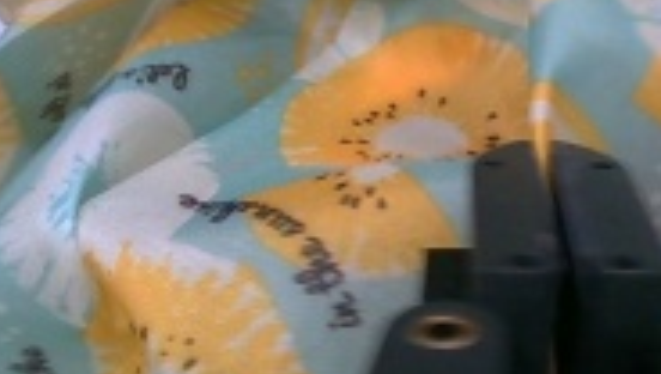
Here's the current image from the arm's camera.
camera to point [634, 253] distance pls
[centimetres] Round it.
Roughly 8 cm

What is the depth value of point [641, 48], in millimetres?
Roughly 103 mm

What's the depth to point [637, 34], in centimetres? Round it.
Roughly 10 cm

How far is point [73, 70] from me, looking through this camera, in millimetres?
Roughly 142 mm

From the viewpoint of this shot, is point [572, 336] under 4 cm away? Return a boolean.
False

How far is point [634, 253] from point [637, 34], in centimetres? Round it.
Roughly 4 cm

